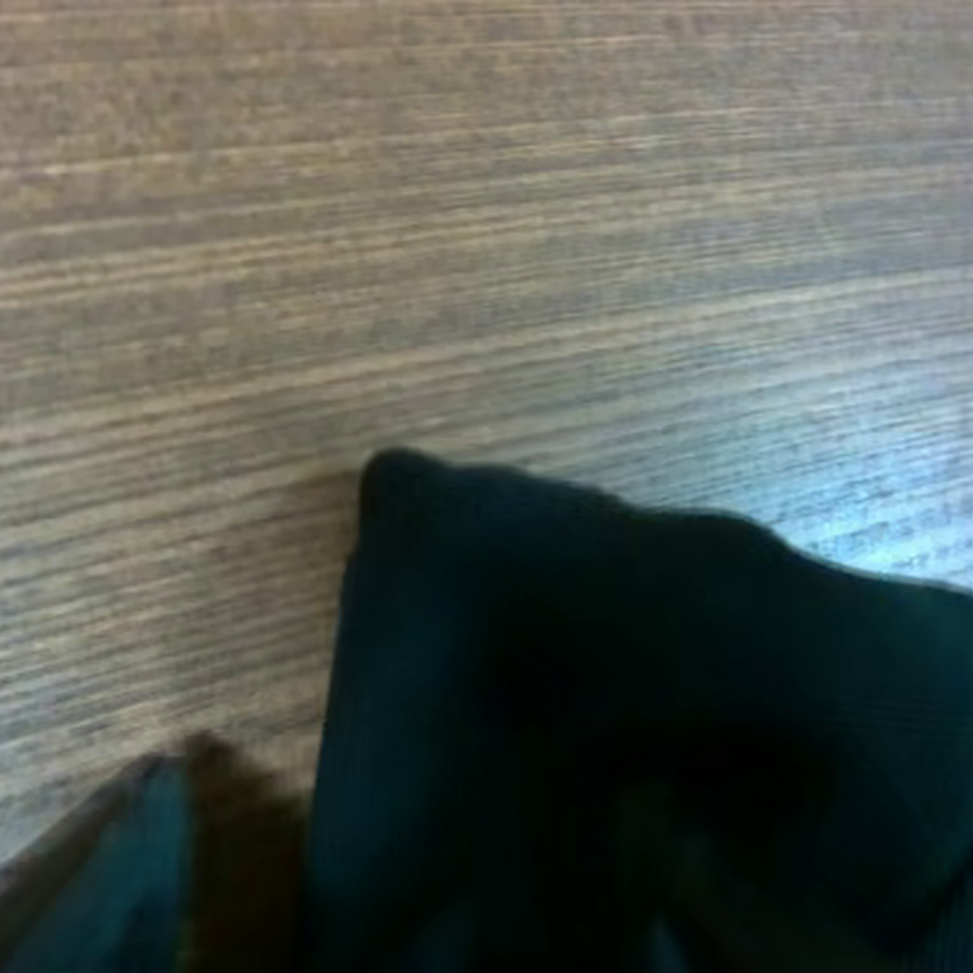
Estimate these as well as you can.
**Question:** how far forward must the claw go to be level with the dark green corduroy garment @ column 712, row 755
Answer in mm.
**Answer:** 18 millimeters

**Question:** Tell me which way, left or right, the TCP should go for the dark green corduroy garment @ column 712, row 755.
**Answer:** right

